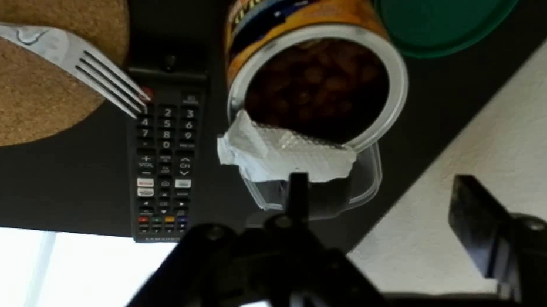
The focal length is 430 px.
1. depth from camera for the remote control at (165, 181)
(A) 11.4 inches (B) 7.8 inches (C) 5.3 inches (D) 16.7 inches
(A) 11.4 inches
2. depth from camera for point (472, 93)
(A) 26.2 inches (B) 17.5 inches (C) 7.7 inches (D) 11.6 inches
(D) 11.6 inches
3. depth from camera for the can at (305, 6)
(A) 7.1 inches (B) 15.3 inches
(A) 7.1 inches
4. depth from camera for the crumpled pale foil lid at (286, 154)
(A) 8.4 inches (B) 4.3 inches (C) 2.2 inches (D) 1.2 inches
(A) 8.4 inches
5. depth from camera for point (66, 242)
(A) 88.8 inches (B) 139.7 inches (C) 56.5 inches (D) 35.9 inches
(D) 35.9 inches
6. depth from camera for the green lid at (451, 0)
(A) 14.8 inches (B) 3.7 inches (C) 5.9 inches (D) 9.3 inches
(D) 9.3 inches
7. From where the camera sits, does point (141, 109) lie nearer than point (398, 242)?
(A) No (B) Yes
(B) Yes
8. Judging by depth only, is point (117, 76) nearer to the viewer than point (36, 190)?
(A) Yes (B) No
(A) Yes
